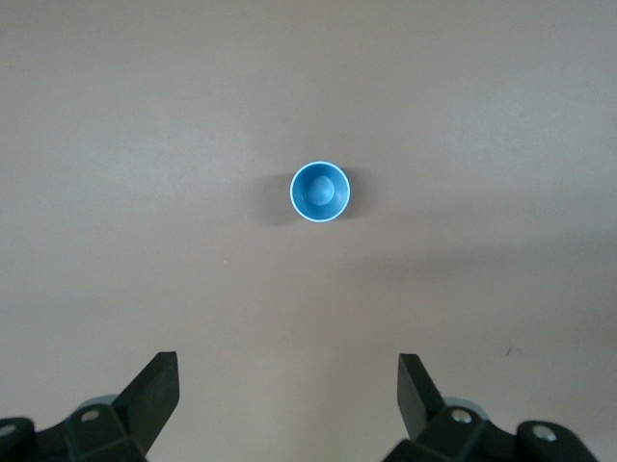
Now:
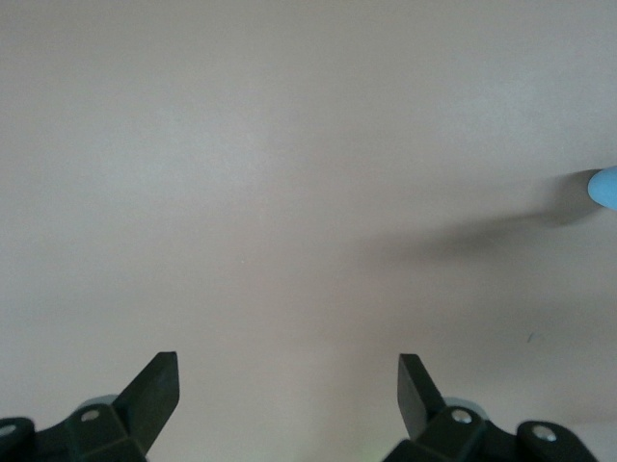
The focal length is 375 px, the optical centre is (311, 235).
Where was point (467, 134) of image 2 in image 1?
[455, 146]
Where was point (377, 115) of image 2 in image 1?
[368, 121]
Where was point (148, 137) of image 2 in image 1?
[135, 128]
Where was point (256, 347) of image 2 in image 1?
[234, 351]
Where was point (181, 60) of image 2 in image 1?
[175, 53]
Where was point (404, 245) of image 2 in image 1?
[389, 253]
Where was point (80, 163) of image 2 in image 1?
[61, 151]
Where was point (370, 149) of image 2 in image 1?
[360, 155]
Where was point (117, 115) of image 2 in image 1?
[103, 104]
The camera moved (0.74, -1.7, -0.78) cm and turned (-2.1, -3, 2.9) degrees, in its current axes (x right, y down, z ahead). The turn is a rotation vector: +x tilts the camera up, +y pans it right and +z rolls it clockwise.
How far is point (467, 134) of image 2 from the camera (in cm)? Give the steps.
Same point in image 1: (455, 146)
Lens distortion: small
Without the rotation = (455, 146) rotated by (2.1, 3, -2.9) degrees = (474, 121)
Shift in y = 121 - 134 = -13 px
Pixels from centre = 121 - 235 = -114 px
Depth = (focal length * move down - pixels from centre * move ahead) / shift = (375 * (-1.7) - (-114) * (-0.78)) / (-13) = (-637.5 - 88.92) / (-13) = -726.42 / (-13) = 55.9 cm
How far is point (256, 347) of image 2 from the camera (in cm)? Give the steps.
Same point in image 1: (234, 351)
Lens distortion: small
Without the rotation = (234, 351) rotated by (2.1, 3, -2.9) degrees = (260, 338)
Shift in y = 338 - 347 = -9 px, too small to triangulate
Depth ~ 63.9 cm
